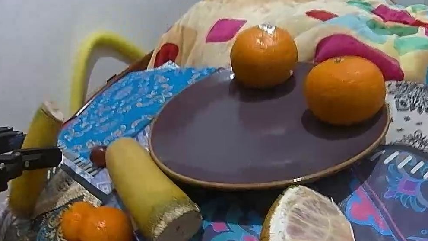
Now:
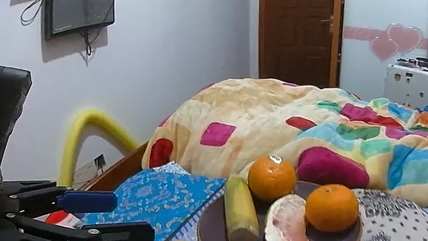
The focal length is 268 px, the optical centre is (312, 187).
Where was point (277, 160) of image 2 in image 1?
[270, 29]
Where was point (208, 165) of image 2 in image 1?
[212, 61]
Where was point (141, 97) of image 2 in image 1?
[156, 12]
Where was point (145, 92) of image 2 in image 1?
[160, 7]
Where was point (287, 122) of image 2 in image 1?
[308, 13]
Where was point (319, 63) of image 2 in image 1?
out of view
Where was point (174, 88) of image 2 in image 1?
[192, 0]
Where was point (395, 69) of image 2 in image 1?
out of view
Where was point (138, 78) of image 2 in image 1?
out of view
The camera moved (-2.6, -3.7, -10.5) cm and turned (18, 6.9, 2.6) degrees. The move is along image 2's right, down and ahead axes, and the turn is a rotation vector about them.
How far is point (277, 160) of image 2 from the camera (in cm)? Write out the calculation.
Match in image 1: (270, 29)
Lens distortion: too large to triangulate
Estimated depth ≈ 35.5 cm
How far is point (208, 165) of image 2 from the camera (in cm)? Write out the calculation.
Match in image 1: (212, 61)
Lens distortion: too large to triangulate
Estimated depth ≈ 63.1 cm
